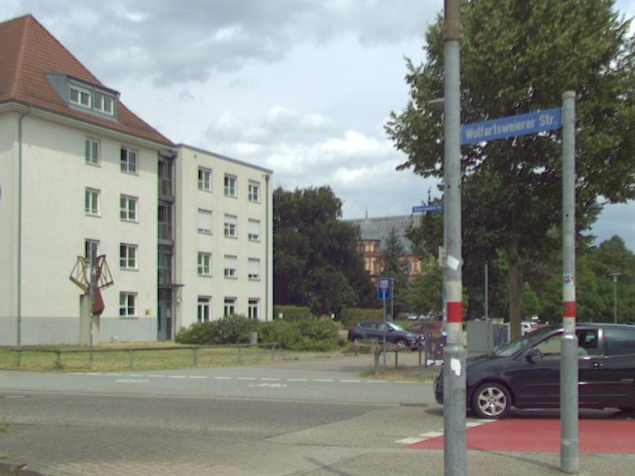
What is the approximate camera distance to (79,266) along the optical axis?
4107 centimetres

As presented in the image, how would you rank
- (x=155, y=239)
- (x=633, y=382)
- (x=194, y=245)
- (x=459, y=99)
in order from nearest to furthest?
1. (x=459, y=99)
2. (x=633, y=382)
3. (x=155, y=239)
4. (x=194, y=245)

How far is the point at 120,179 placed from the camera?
44298 mm

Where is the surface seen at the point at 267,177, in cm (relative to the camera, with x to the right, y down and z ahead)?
(-374, -429, 5800)

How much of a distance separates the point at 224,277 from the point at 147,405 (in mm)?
38450

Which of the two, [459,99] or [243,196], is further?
[243,196]

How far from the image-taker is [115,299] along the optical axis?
43292 mm

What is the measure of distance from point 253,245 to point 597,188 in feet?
120

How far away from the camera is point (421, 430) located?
35.1 feet

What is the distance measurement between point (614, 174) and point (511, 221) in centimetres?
296

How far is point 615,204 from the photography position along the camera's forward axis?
2233 centimetres

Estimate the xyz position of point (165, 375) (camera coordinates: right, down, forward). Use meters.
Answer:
(-4.51, 3.93, 22.81)

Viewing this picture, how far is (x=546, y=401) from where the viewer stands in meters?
11.9

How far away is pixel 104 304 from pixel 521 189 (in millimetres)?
26709

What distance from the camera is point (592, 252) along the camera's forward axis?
72.1 feet

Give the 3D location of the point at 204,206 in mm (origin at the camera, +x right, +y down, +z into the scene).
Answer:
(-7426, -1990, 51069)

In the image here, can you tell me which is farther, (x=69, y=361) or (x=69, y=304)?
(x=69, y=304)

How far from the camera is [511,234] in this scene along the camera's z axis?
73.9ft

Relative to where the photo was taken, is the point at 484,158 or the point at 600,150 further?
the point at 484,158

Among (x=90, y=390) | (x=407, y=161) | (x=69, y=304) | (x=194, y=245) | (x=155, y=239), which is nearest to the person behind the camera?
(x=90, y=390)

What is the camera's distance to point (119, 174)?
44.2m

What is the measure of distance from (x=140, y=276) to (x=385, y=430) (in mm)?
36444

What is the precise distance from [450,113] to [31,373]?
66.7 ft
